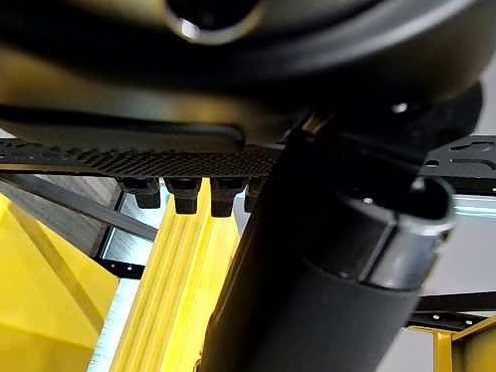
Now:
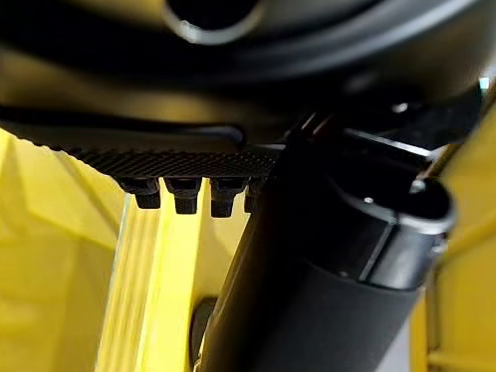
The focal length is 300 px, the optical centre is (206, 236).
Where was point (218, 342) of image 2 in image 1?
on the gripper
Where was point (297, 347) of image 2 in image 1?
on the gripper
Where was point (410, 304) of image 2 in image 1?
on the gripper
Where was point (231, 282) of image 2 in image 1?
on the gripper
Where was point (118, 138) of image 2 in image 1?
on the gripper
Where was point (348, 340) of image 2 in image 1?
on the gripper
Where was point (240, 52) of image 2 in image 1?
on the gripper
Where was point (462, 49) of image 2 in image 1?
on the gripper
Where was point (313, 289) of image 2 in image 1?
on the gripper
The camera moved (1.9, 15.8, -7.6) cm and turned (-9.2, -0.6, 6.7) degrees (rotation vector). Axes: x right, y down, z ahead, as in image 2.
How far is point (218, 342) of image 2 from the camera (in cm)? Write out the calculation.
In image 1: it moves with the camera, so can't triangulate
Estimated depth ≈ 7.3 cm
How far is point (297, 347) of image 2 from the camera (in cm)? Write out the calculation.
In image 1: it moves with the camera, so can't triangulate
Estimated depth ≈ 6.4 cm
